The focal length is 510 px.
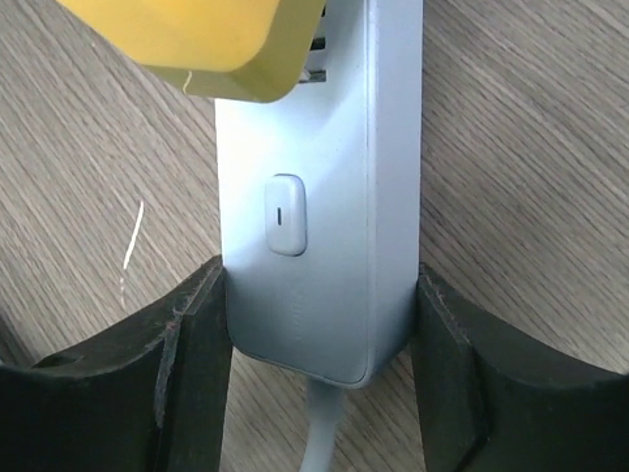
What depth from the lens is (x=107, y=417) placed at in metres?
0.066

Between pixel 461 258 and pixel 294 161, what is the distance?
0.064 meters

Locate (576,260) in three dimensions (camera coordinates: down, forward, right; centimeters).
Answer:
(0.7, 14.0, 7.3)

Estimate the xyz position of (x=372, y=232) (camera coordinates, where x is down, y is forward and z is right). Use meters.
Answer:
(-0.001, 0.109, 0.012)

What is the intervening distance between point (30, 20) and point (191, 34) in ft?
0.610

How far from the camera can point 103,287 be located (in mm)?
183

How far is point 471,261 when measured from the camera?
0.148 metres

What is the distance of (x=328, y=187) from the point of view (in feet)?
0.364

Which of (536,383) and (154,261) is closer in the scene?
(536,383)

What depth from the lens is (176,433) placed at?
0.305 ft

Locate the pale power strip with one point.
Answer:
[320,150]

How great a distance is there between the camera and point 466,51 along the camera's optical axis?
155 mm

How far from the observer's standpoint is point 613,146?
0.460 feet

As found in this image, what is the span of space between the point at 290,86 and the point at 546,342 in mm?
104

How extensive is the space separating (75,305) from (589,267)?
16.9 cm

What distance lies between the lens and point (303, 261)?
0.387 ft

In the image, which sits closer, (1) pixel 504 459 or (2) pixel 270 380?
(1) pixel 504 459

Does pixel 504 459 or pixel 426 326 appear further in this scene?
pixel 426 326
